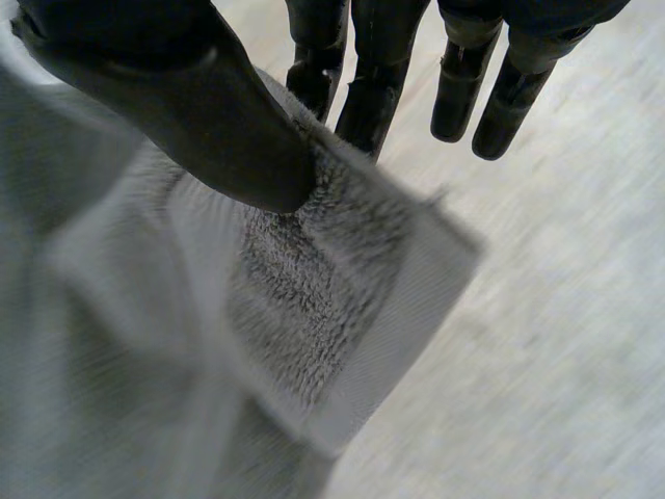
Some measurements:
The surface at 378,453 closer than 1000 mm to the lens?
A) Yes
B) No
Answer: A) Yes
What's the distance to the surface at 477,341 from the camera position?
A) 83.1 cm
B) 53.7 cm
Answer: B) 53.7 cm
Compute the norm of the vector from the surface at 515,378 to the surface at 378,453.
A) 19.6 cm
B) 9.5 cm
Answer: A) 19.6 cm
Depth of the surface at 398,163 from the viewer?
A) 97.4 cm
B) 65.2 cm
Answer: B) 65.2 cm
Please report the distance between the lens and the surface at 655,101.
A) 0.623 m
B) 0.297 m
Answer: A) 0.623 m
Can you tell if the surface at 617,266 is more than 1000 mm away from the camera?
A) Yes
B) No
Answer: B) No
